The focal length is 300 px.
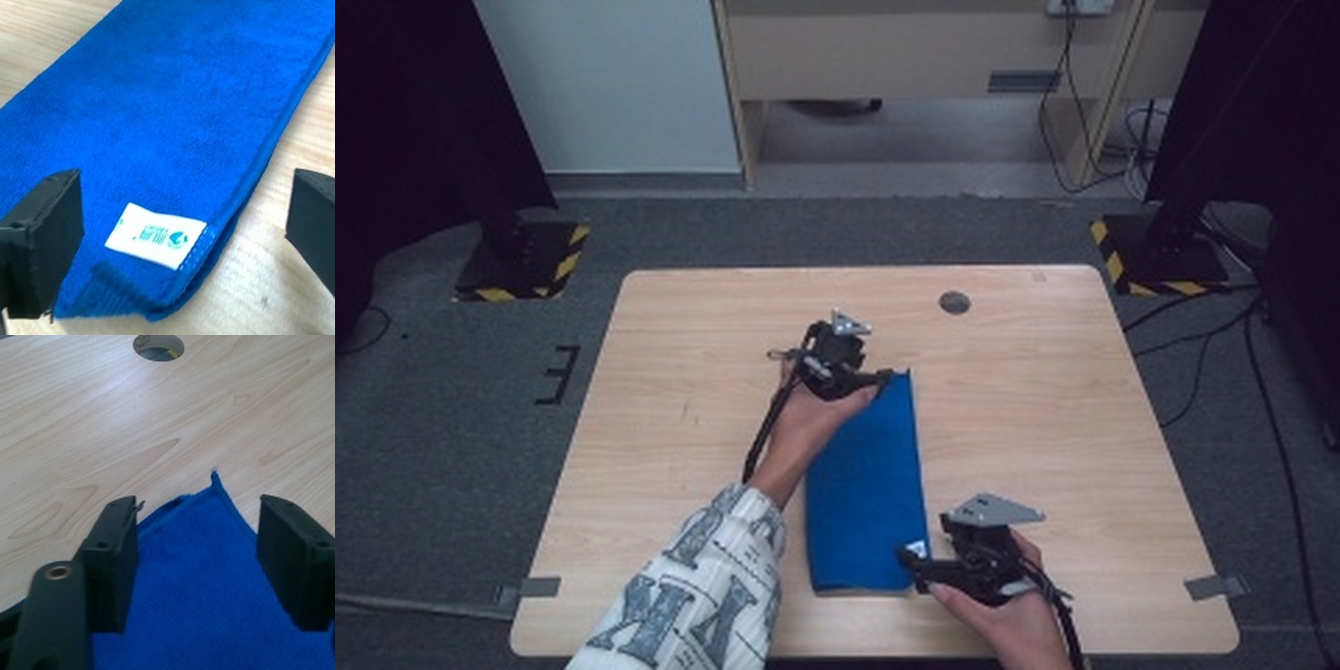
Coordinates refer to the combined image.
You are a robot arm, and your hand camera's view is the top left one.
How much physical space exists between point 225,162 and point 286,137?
0.033 m

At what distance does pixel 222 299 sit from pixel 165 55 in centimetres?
14.0

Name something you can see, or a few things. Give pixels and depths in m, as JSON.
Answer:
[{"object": "small white label", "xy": [156, 234], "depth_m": 0.125}]

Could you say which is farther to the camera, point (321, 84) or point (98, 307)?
point (321, 84)

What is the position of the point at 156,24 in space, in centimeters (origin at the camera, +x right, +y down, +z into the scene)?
(-0.7, -9.6, 20.3)

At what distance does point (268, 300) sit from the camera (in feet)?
0.358

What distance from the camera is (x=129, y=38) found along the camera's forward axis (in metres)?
0.202

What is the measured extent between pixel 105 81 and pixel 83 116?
2.8cm

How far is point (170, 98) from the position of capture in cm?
16.6

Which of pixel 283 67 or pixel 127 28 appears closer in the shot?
pixel 283 67

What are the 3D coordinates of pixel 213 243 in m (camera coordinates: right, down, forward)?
(0.018, 0.030, 0.119)

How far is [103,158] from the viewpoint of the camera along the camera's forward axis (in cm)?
15.3

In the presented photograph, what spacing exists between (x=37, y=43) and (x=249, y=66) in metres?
0.167

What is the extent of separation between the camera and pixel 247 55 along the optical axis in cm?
17.1

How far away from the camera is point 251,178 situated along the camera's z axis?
5.18 inches

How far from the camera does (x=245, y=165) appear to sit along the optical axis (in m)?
0.135

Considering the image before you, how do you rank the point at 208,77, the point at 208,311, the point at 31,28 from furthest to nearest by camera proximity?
the point at 31,28 > the point at 208,77 > the point at 208,311

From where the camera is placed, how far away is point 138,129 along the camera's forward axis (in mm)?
158
